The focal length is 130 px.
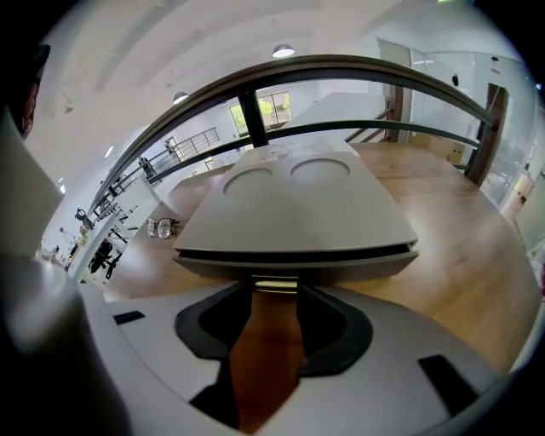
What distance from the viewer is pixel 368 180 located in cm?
13.3

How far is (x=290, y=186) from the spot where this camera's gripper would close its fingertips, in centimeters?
11.0

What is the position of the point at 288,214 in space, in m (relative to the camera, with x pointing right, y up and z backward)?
(0.015, 0.004, -0.124)

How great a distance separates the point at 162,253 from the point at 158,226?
8.1cm

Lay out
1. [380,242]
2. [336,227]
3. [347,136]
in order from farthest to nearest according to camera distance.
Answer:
[347,136], [336,227], [380,242]

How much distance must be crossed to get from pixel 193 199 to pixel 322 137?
15.83 inches

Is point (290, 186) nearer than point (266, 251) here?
No

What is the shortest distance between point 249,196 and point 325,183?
0.096 m

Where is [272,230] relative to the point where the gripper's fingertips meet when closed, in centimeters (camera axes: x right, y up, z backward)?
(0.7, 4.2, -0.8)

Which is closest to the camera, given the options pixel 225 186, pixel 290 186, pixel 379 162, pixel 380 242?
pixel 380 242

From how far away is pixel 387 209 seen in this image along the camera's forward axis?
9.5 centimetres

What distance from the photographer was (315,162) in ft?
0.629

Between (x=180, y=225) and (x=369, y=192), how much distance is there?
347 mm

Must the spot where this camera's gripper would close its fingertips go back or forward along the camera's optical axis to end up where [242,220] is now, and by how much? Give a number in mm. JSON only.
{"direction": "forward", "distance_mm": 28}

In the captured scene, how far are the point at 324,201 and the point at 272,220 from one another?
0.056 meters

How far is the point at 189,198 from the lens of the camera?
1.123ft

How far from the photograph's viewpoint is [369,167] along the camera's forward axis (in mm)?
235

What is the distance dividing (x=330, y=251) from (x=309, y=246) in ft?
0.053

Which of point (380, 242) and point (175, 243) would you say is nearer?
point (380, 242)

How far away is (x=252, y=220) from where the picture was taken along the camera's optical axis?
0.130 metres

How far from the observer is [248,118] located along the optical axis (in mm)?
385

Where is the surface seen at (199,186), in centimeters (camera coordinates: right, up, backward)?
(-24.3, 10.2, -38.5)

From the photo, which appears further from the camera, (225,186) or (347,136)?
(347,136)

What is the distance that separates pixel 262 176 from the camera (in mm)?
196

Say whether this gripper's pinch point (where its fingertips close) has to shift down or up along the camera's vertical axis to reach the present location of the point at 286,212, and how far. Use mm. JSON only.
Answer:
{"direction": "up", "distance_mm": 58}

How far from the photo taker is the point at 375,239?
7.9cm

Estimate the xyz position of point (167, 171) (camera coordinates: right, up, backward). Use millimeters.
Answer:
(-572, 251, -557)
